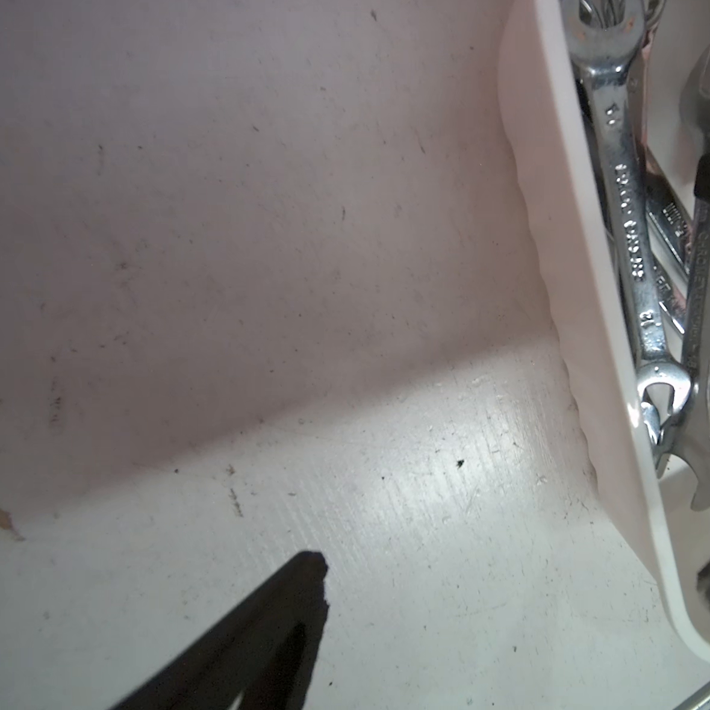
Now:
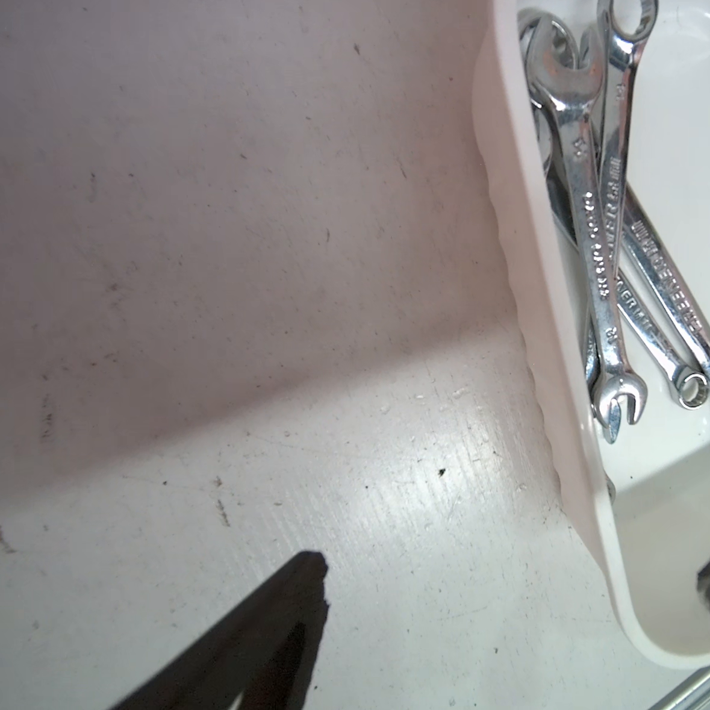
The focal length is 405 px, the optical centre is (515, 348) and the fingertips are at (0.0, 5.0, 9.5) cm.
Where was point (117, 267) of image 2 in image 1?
[126, 245]
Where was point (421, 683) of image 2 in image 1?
[438, 681]
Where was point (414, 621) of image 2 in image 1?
[431, 617]
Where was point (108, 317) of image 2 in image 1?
[117, 297]
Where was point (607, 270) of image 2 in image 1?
[642, 249]
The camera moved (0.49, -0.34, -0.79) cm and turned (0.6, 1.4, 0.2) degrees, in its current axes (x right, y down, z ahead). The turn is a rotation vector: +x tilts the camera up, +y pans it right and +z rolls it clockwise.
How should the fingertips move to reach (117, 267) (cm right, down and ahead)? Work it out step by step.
Match in image 1: (126, 245)
Lens distortion: small
With the camera's turn undone = (126, 245) rotated by (-0.6, -1.4, -0.2) degrees = (107, 248)
Shift in y = 248 - 267 = -19 px
Pixels from centre = 248 - 348 = -100 px
Depth = (focal length × move down - pixels from centre × move ahead) / shift = (405 × (-0.34) - (-100) × (-0.79)) / (-19) = (-137.7 - 79) / (-19) = -216.7 / (-19) = 11.4 cm
Right of the camera ≈ -11.3 cm
Down from the camera ≈ -2.1 cm
Offset = (right, down, depth) - fingertips = (-11.3, -2.1, 11.4) - (0.0, 5.0, 9.5) = (-11.3, -7.1, 1.9) cm
Between the fingers? no
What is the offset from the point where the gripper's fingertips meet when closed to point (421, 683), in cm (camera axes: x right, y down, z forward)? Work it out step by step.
Match in image 1: (438, 681)
Lens distortion: small
With the camera's turn undone = (438, 681) rotated by (-0.6, -1.4, -0.2) degrees = (428, 690)
Shift in x = 428 - 421 = 7 px, too small to triangulate
Estimated depth ≈ 18.1 cm
Right of the camera ≈ -4.2 cm
Down from the camera ≈ 14.1 cm
Offset = (right, down, depth) - fingertips = (-4.2, 14.1, 18.1) - (0.0, 5.0, 9.5) = (-4.2, 9.1, 8.6) cm
Between the fingers? no
